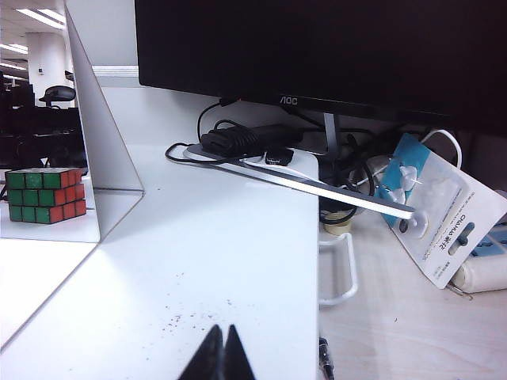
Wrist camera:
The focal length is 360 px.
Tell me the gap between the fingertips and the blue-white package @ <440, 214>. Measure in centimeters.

Around 35.0 cm.

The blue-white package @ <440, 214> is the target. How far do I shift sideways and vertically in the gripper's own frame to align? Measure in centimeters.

19.6 cm to the right and 14.2 cm down.

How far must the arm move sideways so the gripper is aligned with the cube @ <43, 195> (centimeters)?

21.1 cm to the left.

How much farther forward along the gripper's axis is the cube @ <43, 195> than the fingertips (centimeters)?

Around 23.9 cm.

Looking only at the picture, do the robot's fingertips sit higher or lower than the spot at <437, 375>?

Higher.

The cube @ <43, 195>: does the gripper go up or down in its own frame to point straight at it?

Down.

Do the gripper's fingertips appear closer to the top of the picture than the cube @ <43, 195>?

No.

